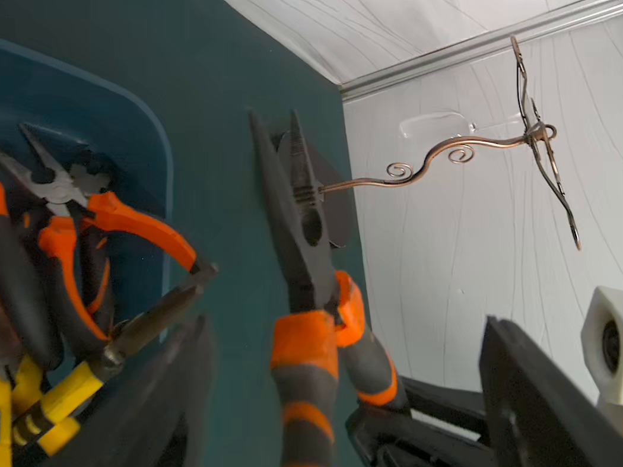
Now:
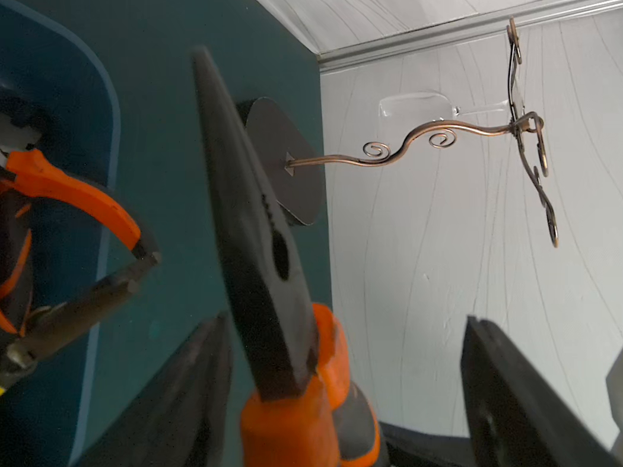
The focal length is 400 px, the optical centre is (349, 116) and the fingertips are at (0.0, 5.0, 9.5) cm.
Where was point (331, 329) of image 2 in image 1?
[348, 284]
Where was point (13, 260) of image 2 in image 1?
[97, 283]
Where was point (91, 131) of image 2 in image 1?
[149, 173]
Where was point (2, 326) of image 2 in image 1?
[96, 334]
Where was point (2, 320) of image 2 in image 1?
[95, 329]
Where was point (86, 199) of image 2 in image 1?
[151, 229]
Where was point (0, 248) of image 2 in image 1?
[87, 274]
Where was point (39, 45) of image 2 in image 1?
[107, 106]
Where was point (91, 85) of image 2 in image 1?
[148, 135]
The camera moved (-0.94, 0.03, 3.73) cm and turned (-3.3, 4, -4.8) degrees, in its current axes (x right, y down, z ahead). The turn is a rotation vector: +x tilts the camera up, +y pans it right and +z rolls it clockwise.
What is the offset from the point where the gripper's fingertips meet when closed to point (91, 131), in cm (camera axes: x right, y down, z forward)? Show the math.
Same point in image 1: (149, 173)
Lens distortion: small
Without the rotation = (149, 173) rotated by (3.3, -4, 4.8) degrees = (111, 133)
Disparity in x = 111 - 91 = 20 px
Pixels from centre = 111 - 349 = -238 px
Depth = (focal length × move right - pixels from centre × move ahead) / disparity = (400 × (-0.94) - (-238) × 3.73) / 20 = (-376 - (-887.74)) / 20 = 511.74 / 20 = 25.6 cm
Right of the camera = (x - centre x) × depth / focal length = (91 - 349) × 25.6 / 400 = -16.5 cm
Down from the camera = (y - centre y) × depth / focal length = (131 - 116) × 25.6 / 400 = 1.0 cm
From the fingertips = (right, down, depth) - fingertips = (-16.5, 1.0, 25.6) - (0.0, 5.0, 9.5) = (-16.5, -4.0, 16.1) cm
Between the fingers? no
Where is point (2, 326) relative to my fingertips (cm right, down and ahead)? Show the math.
Same point in image 1: (96, 334)
Lens distortion: small
Without the rotation = (96, 334) rotated by (3.3, -4, 4.8) degrees = (46, 292)
Disparity in x = 46 - 2 = 44 px
Pixels from centre = 46 - 349 = -303 px
Depth = (focal length × move right - pixels from centre × move ahead) / disparity = (400 × (-0.94) - (-303) × 3.73) / 44 = (-376 - (-1130.19)) / 44 = 754.19 / 44 = 17.1 cm
Right of the camera ≈ -14.9 cm
Down from the camera ≈ 8.4 cm
From the fingertips = (right, down, depth) - fingertips = (-14.9, 8.4, 17.1) - (0.0, 5.0, 9.5) = (-14.9, 3.4, 7.6) cm
Between the fingers? no
